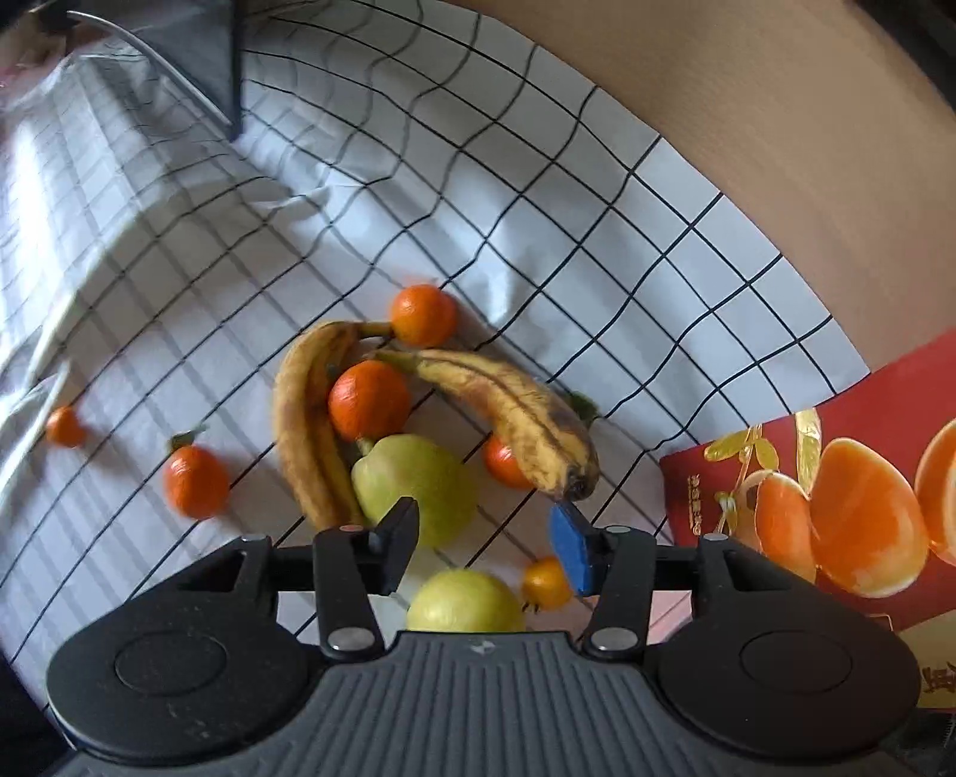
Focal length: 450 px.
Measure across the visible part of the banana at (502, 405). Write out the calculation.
Physical span ~ 12.5 cm
Edges: (433, 349), (596, 482)
Span in pixels = sqrt((596 - 433)**2 + (482 - 349)**2) = 210 px
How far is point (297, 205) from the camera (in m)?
0.290
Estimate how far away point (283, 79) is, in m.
0.283
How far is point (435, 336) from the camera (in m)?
0.273
